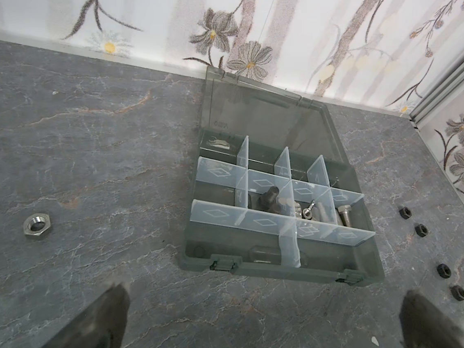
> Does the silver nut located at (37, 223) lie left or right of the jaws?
Left.
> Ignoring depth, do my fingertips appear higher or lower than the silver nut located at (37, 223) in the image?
Lower.
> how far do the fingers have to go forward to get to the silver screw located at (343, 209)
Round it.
Approximately 32 centimetres.
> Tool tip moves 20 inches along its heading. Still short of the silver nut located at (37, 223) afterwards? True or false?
False.
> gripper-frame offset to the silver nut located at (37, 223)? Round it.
Left by 26 centimetres, down by 13 centimetres and forward by 19 centimetres.
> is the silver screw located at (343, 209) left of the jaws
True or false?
False.
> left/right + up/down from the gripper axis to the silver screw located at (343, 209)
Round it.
Right by 15 centimetres and down by 23 centimetres.
